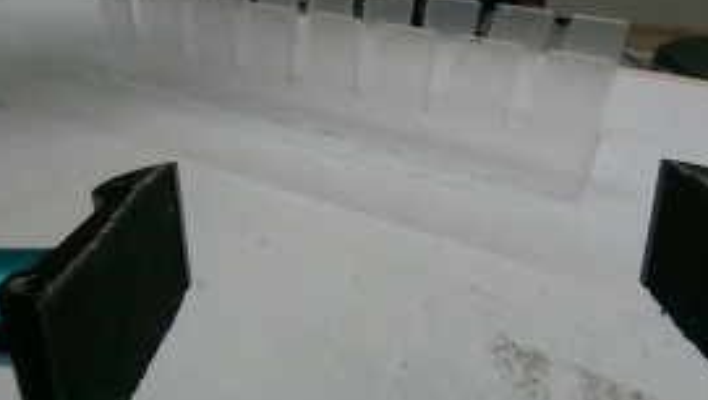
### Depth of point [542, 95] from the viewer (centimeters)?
About 23.6 centimeters from the camera.

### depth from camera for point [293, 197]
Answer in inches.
Maybe 10.1 inches.

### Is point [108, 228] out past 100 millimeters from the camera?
No.

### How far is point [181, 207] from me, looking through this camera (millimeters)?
The camera is 103 millimeters from point [181, 207].

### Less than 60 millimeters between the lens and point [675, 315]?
No.

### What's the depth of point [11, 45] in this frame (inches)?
I'd estimate 17.0 inches.

